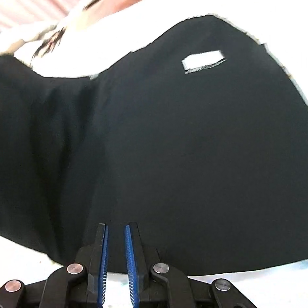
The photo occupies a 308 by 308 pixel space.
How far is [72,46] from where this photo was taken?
2.124 ft

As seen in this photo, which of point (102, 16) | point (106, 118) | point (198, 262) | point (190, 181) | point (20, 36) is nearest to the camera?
point (198, 262)

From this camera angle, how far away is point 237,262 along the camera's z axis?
116 millimetres

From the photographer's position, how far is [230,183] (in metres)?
0.137

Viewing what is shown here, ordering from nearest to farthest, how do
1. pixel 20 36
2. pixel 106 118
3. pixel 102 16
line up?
pixel 106 118 < pixel 102 16 < pixel 20 36

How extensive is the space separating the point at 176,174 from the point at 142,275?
97 mm

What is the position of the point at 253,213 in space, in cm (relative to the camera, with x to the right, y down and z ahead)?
(7.0, 3.7, 12.3)

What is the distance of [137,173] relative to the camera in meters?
0.174

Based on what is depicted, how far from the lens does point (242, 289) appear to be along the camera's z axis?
105mm

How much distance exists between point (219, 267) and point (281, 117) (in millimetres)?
124

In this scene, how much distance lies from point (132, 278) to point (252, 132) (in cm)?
13.2

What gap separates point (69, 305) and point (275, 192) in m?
0.137

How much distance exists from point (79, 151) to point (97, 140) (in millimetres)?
23

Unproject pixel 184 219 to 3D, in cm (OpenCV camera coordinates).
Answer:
(2.4, 4.7, 14.2)

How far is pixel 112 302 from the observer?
0.516ft

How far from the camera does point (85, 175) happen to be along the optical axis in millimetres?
193

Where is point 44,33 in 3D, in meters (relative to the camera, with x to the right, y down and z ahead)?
(-0.637, -0.800, 0.982)

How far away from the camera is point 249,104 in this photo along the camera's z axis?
156mm

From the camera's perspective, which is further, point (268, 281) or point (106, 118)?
point (106, 118)

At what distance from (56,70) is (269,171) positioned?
2.421ft

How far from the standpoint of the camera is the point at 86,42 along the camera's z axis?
1.998 ft

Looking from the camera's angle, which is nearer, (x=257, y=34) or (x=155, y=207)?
(x=155, y=207)
